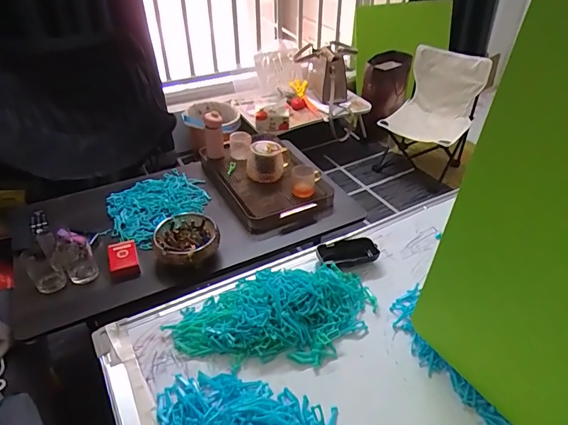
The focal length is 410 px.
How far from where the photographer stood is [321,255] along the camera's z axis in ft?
2.408

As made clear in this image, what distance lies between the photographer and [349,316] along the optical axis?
633 millimetres

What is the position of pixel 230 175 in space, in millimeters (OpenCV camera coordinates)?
(-148, -103, 1133)

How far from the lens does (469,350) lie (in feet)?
1.766

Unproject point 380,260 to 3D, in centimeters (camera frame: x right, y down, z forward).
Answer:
(17.5, 8.7, 74.3)

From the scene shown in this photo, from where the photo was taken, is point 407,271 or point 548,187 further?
point 407,271

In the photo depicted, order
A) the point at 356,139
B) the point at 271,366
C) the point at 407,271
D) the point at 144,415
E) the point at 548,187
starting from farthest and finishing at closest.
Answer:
the point at 356,139 > the point at 407,271 > the point at 271,366 > the point at 144,415 > the point at 548,187

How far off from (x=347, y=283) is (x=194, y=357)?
10.26 inches

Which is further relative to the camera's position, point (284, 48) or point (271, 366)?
point (284, 48)

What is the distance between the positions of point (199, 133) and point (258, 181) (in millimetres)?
883

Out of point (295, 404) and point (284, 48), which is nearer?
point (295, 404)

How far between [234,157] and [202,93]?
918 mm

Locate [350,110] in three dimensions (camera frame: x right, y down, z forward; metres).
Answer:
(0.308, -0.470, 1.898)

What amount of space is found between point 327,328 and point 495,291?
232mm

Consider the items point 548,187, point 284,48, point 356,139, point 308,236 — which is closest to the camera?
point 548,187

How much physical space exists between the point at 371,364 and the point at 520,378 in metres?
0.184

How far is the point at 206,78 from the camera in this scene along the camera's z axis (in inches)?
75.59

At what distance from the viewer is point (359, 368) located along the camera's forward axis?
1.880 feet

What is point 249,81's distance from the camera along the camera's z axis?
199.4cm

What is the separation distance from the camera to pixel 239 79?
198.0 centimetres

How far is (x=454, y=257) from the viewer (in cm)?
50.9

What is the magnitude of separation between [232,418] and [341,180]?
4.868 feet

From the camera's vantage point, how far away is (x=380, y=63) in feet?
6.525
